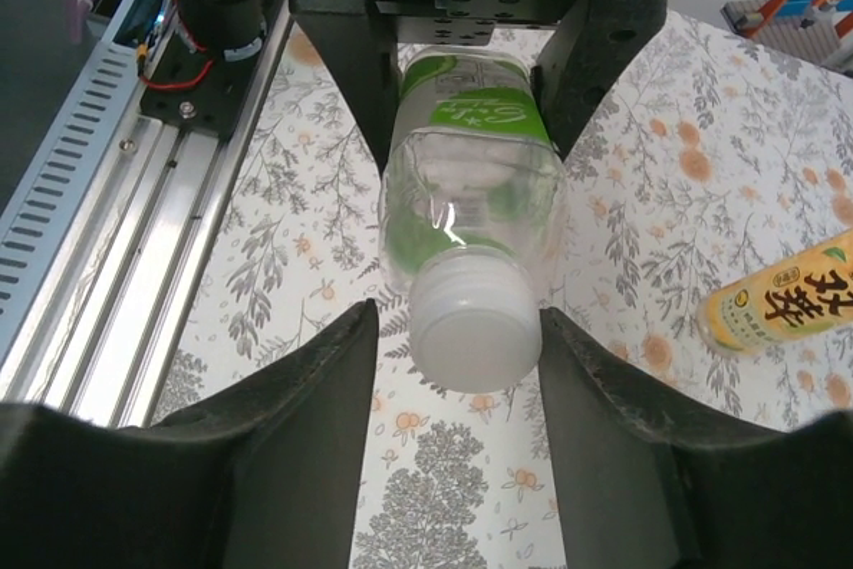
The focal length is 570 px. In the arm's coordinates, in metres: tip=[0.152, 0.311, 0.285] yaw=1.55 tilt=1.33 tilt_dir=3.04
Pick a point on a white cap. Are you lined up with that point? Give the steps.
White cap: at (474, 326)
Going straight down, the gripper lands at: (455, 319)
Offset right in the picture: about -0.002 m
Offset up in the picture: about -0.008 m
Picture right, in the arm's axes = (cos(yaw), sin(yaw)) = (cos(1.55), sin(1.55)) = (0.021, 1.000)
Picture up, in the arm's axes = (-sin(yaw), cos(yaw)) = (-1.000, 0.021)
Move = offset right * picture right + offset up * picture up = -0.002 * (0.021, 1.000) + (-0.008) * (-1.000, 0.021) = (0.008, -0.002) m
Target = tip + move = (0.152, 0.311) + (0.008, -0.002) = (0.160, 0.309) m
Distance to move = sqrt(0.008^2 + (-0.002)^2) = 0.008 m
Lined up (within 0.02 m)? 0.008 < 0.02, so yes
